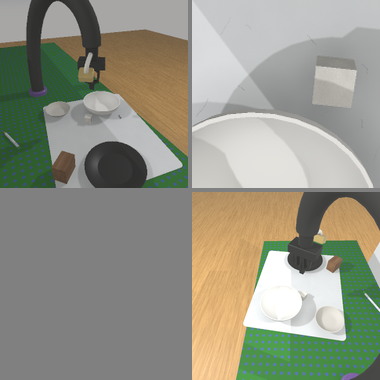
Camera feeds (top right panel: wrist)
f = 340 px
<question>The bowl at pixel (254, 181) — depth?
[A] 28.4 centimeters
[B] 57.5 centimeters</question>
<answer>A</answer>
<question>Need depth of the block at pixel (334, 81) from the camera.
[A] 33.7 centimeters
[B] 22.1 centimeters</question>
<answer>B</answer>
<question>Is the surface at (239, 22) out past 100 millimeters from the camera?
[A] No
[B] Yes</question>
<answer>B</answer>
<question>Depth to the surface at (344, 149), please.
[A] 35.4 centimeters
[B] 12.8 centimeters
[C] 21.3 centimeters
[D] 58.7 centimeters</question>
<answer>C</answer>
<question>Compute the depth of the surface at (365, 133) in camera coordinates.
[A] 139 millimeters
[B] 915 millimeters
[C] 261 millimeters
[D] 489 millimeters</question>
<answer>C</answer>
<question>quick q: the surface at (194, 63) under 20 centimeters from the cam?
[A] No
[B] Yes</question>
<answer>A</answer>
